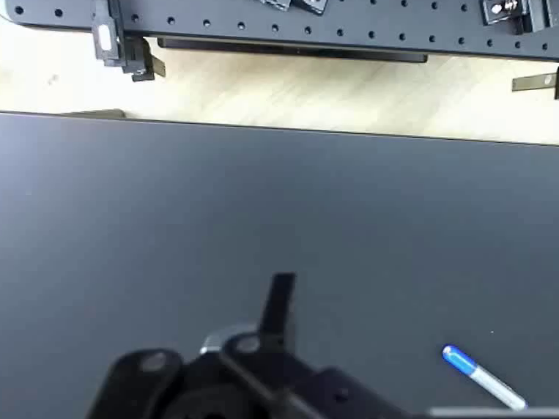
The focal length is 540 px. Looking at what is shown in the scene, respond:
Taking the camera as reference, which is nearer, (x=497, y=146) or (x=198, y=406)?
(x=198, y=406)

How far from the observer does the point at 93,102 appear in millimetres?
1249

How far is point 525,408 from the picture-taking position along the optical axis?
0.61 meters

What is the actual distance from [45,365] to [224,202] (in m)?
0.24

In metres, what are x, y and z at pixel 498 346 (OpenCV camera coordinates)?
(0.253, 0.158, 0.591)

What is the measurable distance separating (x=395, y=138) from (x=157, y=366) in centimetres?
46.2

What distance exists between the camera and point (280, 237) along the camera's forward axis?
547 mm

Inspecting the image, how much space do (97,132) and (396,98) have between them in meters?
0.91

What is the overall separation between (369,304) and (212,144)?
0.764 ft

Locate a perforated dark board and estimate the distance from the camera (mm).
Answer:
(371,10), 504 mm

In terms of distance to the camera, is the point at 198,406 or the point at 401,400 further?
the point at 401,400

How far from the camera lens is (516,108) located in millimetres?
1291

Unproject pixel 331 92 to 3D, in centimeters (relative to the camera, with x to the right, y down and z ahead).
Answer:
(12.4, -27.4, 127.0)

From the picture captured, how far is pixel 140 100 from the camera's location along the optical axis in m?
1.25

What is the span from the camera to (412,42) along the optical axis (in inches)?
20.19

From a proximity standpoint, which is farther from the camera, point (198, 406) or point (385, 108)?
point (385, 108)

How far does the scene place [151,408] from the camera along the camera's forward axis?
0.317 ft

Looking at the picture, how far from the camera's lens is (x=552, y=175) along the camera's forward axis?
0.55m
